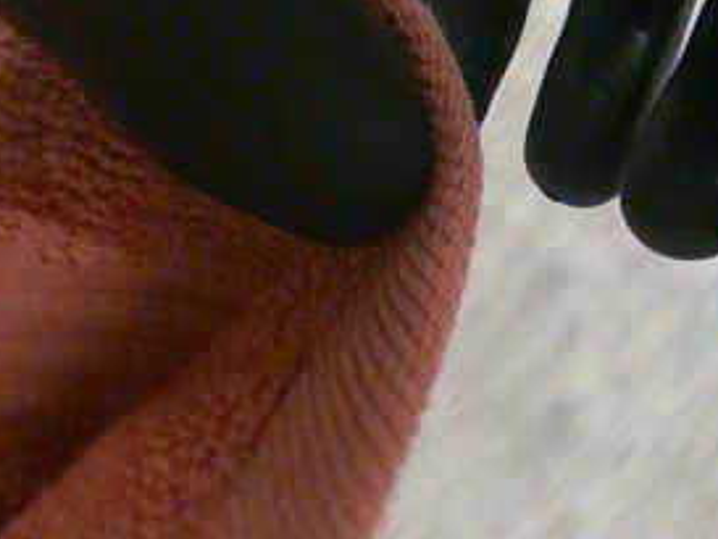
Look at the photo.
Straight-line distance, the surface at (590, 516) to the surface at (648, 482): 4.0 cm.
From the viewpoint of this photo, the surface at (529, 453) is 62.2 cm away.
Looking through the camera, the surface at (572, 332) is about 63.0 cm away.
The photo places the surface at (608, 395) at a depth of 61.6 cm.
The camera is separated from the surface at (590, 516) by 60.5 cm.
